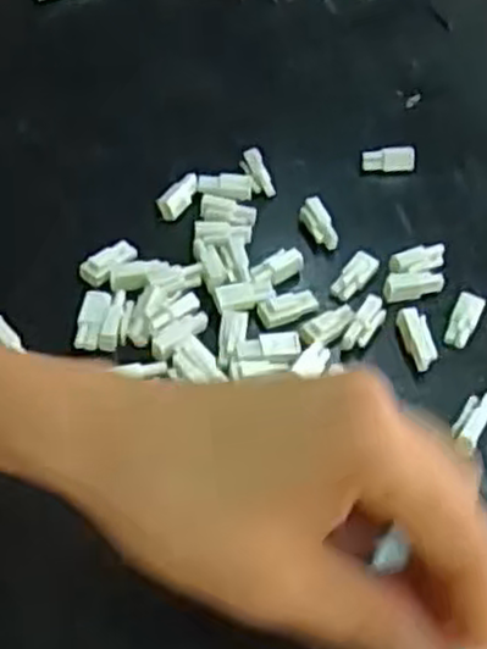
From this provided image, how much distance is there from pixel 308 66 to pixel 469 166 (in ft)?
0.394

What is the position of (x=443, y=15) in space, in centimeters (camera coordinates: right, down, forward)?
(12.7, -19.5, 54.1)

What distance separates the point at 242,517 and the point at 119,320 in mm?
145

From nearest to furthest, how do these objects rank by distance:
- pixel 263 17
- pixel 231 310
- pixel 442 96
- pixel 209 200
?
pixel 231 310
pixel 209 200
pixel 442 96
pixel 263 17

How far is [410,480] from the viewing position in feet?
0.762

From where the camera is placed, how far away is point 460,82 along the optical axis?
49.3 cm

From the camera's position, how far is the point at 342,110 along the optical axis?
469mm

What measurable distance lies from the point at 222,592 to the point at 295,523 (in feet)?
0.084

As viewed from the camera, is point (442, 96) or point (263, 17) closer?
point (442, 96)

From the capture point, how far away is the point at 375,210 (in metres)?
0.424

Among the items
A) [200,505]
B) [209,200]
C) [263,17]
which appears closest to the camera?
[200,505]

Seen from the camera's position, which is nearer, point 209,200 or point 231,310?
point 231,310

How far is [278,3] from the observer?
0.537m

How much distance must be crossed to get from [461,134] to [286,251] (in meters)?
0.141

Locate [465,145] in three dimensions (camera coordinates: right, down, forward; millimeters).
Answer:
(116, -94, 457)

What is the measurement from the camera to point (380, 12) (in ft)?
1.779

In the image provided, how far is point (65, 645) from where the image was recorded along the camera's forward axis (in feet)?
0.947

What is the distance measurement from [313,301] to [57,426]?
0.512ft

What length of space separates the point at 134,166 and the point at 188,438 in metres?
0.745

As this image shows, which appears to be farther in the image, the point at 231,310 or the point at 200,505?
the point at 231,310

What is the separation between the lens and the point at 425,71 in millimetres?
498

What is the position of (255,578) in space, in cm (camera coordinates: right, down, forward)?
(0.3, 6.3, 23.6)

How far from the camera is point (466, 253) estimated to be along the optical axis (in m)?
0.403
